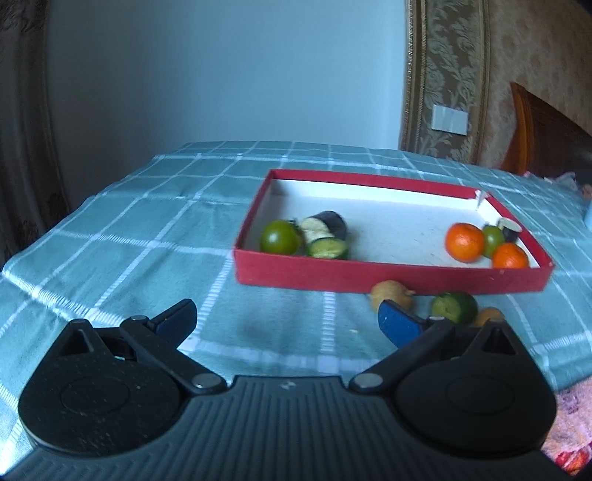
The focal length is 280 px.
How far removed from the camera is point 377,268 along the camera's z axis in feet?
0.60

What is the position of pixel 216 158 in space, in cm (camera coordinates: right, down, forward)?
(-14.3, -15.4, 52.6)

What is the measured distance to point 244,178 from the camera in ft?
1.39

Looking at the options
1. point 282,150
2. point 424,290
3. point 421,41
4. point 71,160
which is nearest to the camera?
point 424,290

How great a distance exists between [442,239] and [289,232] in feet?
0.59

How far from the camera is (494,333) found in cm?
7.7

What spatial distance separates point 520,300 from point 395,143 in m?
0.76

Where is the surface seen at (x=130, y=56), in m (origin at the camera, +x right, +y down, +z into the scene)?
(-0.490, -0.558, 0.621)

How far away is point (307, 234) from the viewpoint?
9.04 inches

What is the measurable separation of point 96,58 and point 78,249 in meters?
0.78

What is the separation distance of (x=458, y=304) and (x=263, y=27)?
0.85 m

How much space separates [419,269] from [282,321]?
4.07 inches

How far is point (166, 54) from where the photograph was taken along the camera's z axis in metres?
0.65

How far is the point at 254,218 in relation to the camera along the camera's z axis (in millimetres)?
262

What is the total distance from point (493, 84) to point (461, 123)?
0.31 meters

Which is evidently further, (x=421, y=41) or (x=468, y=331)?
(x=421, y=41)

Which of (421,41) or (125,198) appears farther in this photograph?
(421,41)

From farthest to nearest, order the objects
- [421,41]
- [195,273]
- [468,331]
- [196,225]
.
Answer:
1. [421,41]
2. [196,225]
3. [195,273]
4. [468,331]

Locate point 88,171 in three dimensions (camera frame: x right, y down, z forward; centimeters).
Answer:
(-70.0, -22.5, 76.8)

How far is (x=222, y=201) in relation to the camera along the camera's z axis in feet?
1.15

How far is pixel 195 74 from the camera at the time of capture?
0.70m

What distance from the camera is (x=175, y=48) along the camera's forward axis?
0.64 m
